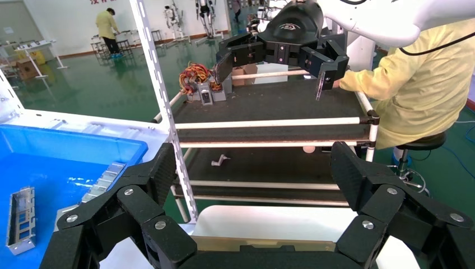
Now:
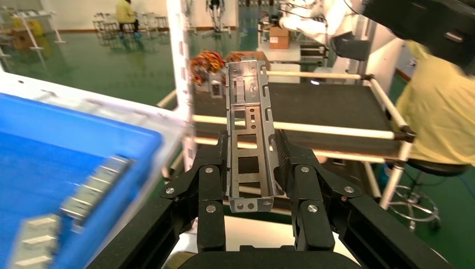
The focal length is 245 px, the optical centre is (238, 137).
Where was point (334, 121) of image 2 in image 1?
[310, 114]
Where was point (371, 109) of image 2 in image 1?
[347, 99]
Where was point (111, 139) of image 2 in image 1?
[111, 151]
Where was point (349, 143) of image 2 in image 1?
[324, 132]
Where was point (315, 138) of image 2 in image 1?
[295, 131]
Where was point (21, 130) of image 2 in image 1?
[45, 152]
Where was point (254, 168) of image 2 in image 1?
moved
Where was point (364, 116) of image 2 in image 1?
[338, 106]
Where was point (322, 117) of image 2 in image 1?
[300, 111]
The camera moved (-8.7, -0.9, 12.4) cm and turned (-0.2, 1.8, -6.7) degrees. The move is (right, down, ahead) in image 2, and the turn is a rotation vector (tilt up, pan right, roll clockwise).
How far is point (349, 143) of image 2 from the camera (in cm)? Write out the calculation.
Match in image 1: (324, 132)
Lens distortion: small
Without the rotation = (324, 132) rotated by (0.2, -1.8, 6.7) degrees = (316, 141)
Parallax in x = 316 − 349 = -33 px
Pixels from centre = 316 − 238 = 78 px
Depth = (focal length × move right − pixels from centre × move ahead) ÷ parallax = (245 × (-8.7) − 78 × 12.4) ÷ (-33) = (-2131.5 − 967.2) ÷ (-33) = -3098.7 ÷ (-33) = 93.9 cm
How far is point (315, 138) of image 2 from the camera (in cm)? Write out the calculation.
Match in image 1: (295, 131)
Lens distortion: small
Without the rotation = (295, 131) rotated by (0.2, -1.8, 6.7) degrees = (287, 136)
Parallax in x = 287 − 315 = -28 px
Pixels from centre = 287 − 238 = 49 px
Depth = (focal length × move right − pixels from centre × move ahead) ÷ parallax = (245 × (-8.7) − 49 × 12.4) ÷ (-28) = (-2131.5 − 607.6) ÷ (-28) = -2739.1 ÷ (-28) = 97.8 cm
